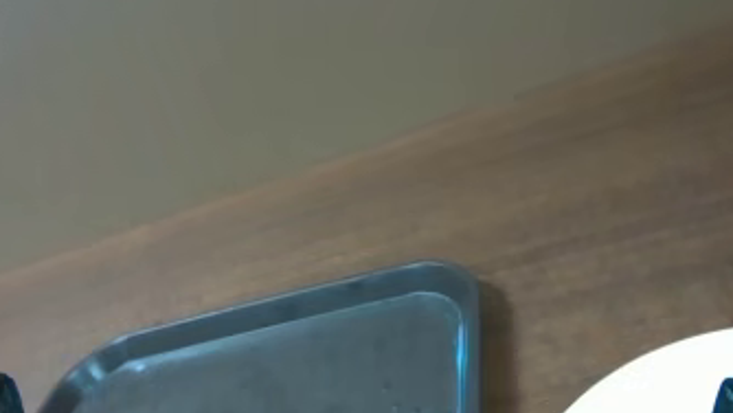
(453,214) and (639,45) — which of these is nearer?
(453,214)

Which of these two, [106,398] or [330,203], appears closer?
[106,398]

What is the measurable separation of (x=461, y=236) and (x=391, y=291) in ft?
0.211

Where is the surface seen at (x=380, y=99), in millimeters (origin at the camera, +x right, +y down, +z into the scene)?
(13, -94, 620)

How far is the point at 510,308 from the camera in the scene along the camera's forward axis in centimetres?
39.1

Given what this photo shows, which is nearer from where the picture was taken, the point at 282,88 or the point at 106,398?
the point at 106,398

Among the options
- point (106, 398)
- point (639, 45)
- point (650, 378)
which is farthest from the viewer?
point (639, 45)

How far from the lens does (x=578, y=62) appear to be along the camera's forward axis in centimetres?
58.8

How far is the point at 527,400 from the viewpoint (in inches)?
13.14

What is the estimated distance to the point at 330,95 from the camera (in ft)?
2.044

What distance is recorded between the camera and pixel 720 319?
1.071 ft

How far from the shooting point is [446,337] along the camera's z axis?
391 mm

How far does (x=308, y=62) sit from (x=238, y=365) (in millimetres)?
277

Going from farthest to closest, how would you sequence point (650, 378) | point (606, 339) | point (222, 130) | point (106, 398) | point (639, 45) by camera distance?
point (222, 130) → point (639, 45) → point (106, 398) → point (606, 339) → point (650, 378)

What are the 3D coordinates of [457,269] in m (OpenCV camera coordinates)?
(0.053, 0.035, 0.416)

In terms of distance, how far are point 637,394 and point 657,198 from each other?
0.571ft

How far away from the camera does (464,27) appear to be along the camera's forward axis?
0.579 m

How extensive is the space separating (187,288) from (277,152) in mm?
158

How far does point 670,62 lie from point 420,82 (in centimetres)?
20.1

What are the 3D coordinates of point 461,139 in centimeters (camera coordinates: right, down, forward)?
(7.8, -5.5, 58.2)

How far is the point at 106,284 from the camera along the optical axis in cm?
63.0

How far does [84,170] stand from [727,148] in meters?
0.555

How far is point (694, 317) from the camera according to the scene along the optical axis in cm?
33.4
